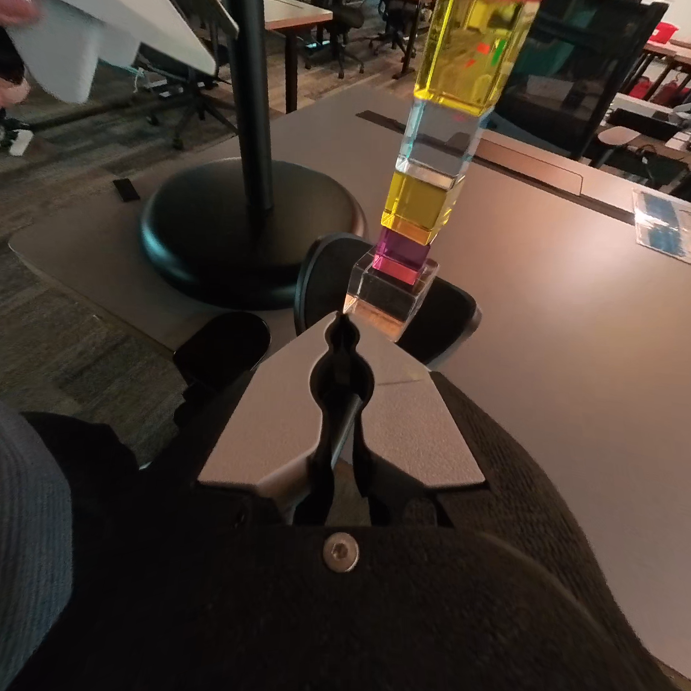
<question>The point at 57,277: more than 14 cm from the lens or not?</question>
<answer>Yes</answer>
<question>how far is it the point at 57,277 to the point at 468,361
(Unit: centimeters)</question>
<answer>38.8 cm</answer>
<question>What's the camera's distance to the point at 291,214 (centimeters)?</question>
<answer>32.7 cm</answer>
